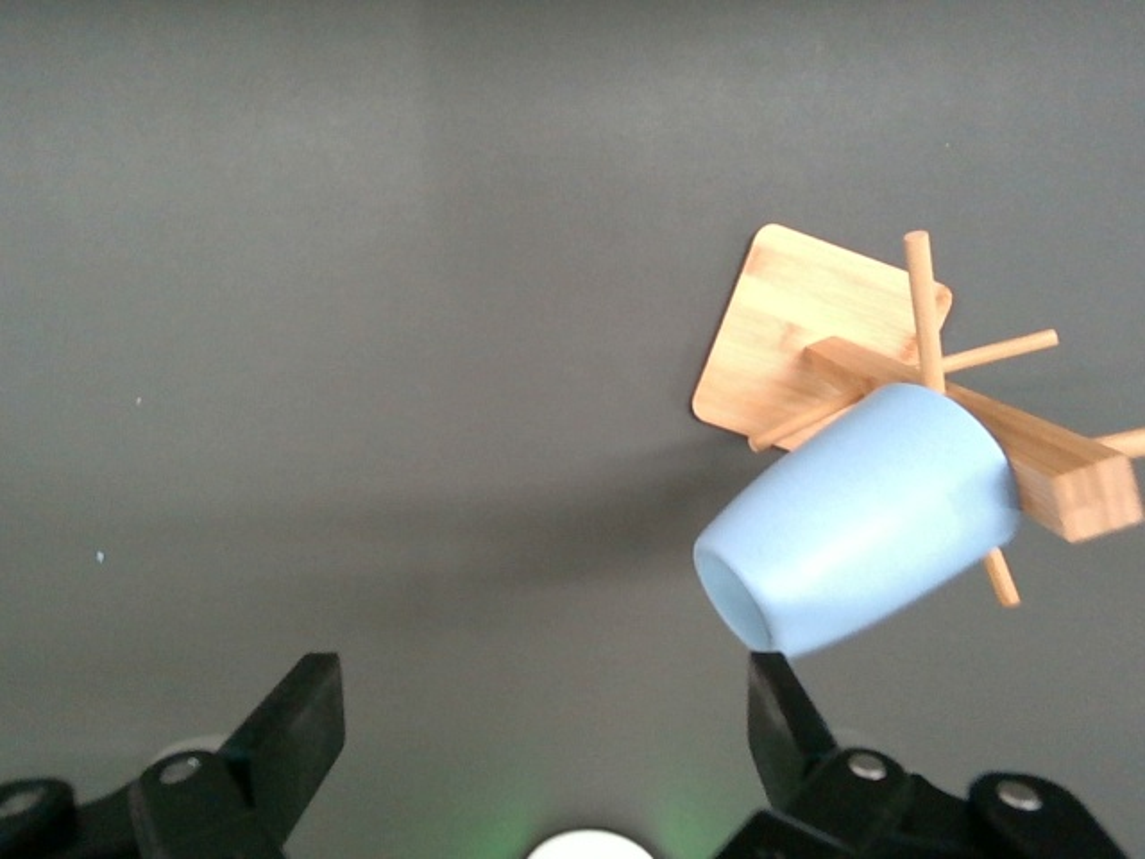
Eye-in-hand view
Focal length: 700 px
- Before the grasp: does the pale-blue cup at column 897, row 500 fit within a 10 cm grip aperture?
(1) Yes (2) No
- (1)
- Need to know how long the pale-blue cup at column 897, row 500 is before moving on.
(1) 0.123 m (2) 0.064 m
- (1)
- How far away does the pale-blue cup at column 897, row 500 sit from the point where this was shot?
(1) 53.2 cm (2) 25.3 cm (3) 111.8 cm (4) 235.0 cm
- (2)
